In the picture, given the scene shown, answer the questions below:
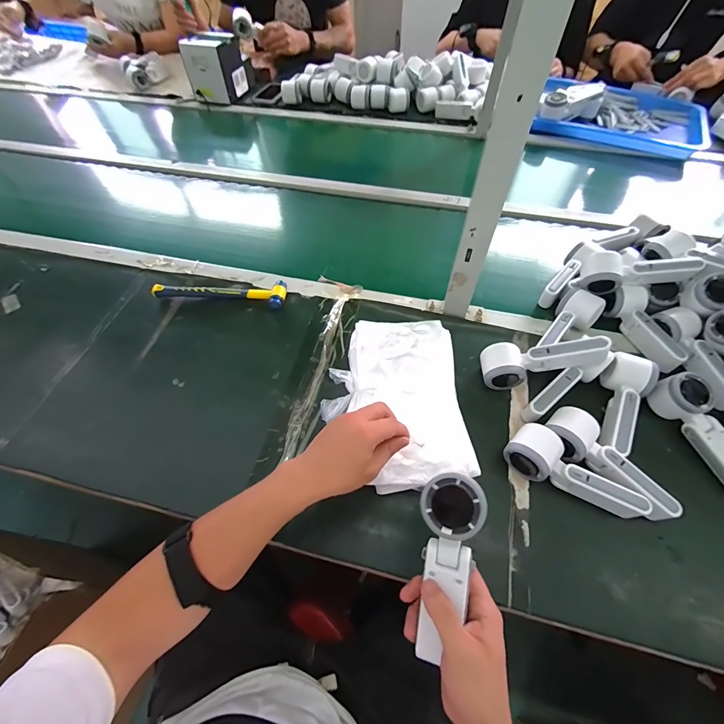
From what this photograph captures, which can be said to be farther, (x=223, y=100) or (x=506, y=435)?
(x=223, y=100)

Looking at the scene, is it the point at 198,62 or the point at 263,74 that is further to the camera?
the point at 263,74

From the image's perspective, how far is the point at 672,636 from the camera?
0.388m

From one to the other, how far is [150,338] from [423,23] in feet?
7.621

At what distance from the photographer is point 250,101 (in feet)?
3.751

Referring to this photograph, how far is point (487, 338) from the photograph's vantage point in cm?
59.3

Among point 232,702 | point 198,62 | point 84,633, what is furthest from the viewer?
point 198,62

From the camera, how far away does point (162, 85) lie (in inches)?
47.20

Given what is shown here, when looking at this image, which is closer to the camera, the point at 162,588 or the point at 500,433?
the point at 162,588

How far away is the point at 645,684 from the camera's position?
0.857 metres

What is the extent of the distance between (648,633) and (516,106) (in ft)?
1.917

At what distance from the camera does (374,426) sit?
36.7 cm

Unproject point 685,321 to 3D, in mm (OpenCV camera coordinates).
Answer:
(513, -64, 558)

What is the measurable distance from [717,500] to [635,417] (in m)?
0.144

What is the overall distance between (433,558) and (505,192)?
16.37 inches

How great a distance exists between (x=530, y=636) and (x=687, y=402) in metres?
0.773

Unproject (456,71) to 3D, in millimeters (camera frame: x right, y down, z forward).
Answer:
(281, -861, 1044)

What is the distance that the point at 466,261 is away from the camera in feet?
1.693

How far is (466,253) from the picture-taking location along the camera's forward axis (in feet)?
1.662

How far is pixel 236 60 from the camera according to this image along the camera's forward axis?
1066 millimetres

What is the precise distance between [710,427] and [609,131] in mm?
837

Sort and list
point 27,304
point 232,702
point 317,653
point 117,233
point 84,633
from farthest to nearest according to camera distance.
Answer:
point 117,233, point 27,304, point 317,653, point 232,702, point 84,633

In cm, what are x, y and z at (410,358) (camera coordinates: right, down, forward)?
(7.1, -0.5, 51.3)
